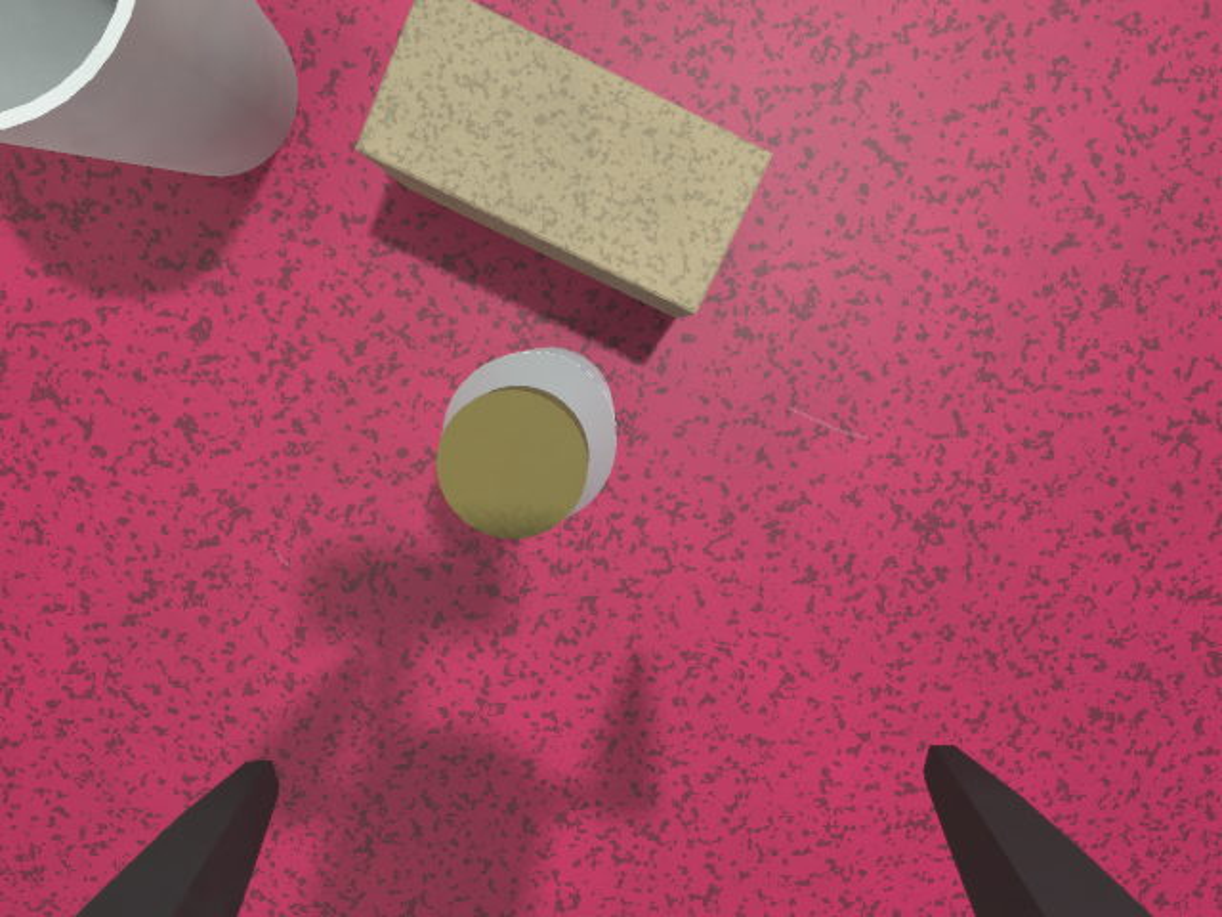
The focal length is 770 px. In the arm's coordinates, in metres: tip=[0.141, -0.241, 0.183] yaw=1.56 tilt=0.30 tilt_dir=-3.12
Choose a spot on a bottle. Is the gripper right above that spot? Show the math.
Bottle: pixel (527, 442)
Going straight down, the gripper lands at: (604, 499)
Gap right in the image ~ -0.014 m
Gap up in the image ~ 0.038 m
Image right, in the arm's axes = (cos(yaw), sin(yaw)) = (cos(1.56), sin(1.56)) = (0.011, 1.000)
Image up, in the arm's axes = (-sin(yaw), cos(yaw)) = (-1.000, 0.011)
Move = gap right * image right + gap up * image up = -0.014 * (0.011, 1.000) + 0.038 * (-1.000, 0.011) = (-0.038, -0.014) m
New position = tip + move = (0.141, -0.241) + (-0.038, -0.014) = (0.103, -0.255) m
Length of the move = sqrt((-0.038)**2 + (-0.014)**2) = 0.040 m
Lined up (within 0.02 m)? 0.040 >= 0.02, so no
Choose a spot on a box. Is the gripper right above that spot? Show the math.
Box: pixel (560, 153)
Going straight down, the gripper lands at: (604, 499)
Gap right in the image ~ -0.010 m
Gap up in the image ~ 0.104 m
Image right, in the arm's axes = (cos(yaw), sin(yaw)) = (cos(1.56), sin(1.56)) = (0.011, 1.000)
Image up, in the arm's axes = (-sin(yaw), cos(yaw)) = (-1.000, 0.011)
Move = gap right * image right + gap up * image up = -0.010 * (0.011, 1.000) + 0.104 * (-1.000, 0.011) = (-0.104, -0.009) m
New position = tip + move = (0.141, -0.241) + (-0.104, -0.009) = (0.037, -0.250) m
Length of the move = sqrt((-0.104)**2 + (-0.009)**2) = 0.104 m
Lined up (within 0.02 m)? 0.104 >= 0.02, so no
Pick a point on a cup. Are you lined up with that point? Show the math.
Cup: pixel (146, 81)
Going straight down, the gripper lands at: (604, 499)
Gap right in the image ~ -0.097 m
Gap up in the image ~ 0.114 m
Image right, in the arm's axes = (cos(yaw), sin(yaw)) = (cos(1.56), sin(1.56)) = (0.011, 1.000)
Image up, in the arm's axes = (-sin(yaw), cos(yaw)) = (-1.000, 0.011)
Move = gap right * image right + gap up * image up = -0.097 * (0.011, 1.000) + 0.114 * (-1.000, 0.011) = (-0.115, -0.096) m
New position = tip + move = (0.141, -0.241) + (-0.115, -0.096) = (0.026, -0.337) m
Length of the move = sqrt((-0.115)**2 + (-0.096)**2) = 0.150 m
Lined up (within 0.02 m)? 0.150 >= 0.02, so no
